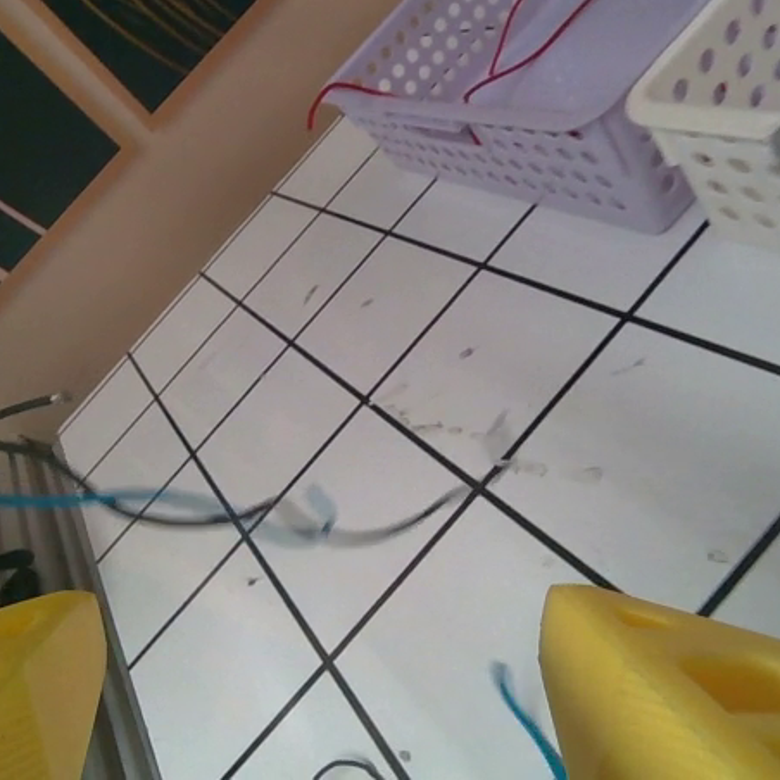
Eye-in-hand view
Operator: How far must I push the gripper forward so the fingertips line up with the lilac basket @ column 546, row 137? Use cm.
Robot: Approx. 24.7 cm.
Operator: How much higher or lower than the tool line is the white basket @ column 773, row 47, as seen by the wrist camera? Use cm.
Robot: I'd say 6.9 cm up.
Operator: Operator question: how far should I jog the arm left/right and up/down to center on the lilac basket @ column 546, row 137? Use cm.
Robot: You'd go 10.3 cm to the right and 3.2 cm up.
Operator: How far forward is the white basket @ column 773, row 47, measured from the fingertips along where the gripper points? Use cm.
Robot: 22.9 cm along the approach axis.
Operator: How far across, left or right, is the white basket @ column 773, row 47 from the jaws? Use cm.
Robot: 18.2 cm to the right, roughly.
